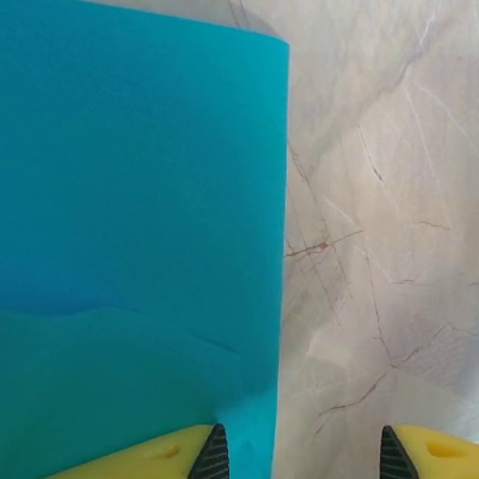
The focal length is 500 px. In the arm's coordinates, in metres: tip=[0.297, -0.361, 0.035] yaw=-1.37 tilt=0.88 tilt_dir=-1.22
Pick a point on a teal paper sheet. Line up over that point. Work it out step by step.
Teal paper sheet: pixel (93, 150)
Where the gripper would land: (253, 423)
Gap right in the image ≈ -0.025 m
Gap up in the image ≈ 0.057 m
Image right, in the arm's axes = (cos(yaw), sin(yaw)) = (cos(-1.37), sin(-1.37)) = (0.199, -0.980)
Image up, in the arm's axes = (-sin(yaw), cos(yaw)) = (0.980, 0.199)
Move = gap right × image right + gap up × image up = -0.025 × (0.199, -0.980) + 0.057 × (0.980, 0.199) = (0.051, 0.036) m
New position = tip + move = (0.297, -0.361) + (0.051, 0.036) = (0.348, -0.325) m
Length of the move = √(0.051² + 0.036²) = 0.062 m
Lined up to begin with (within 0.02 m)? 0.062 ≥ 0.02, so no
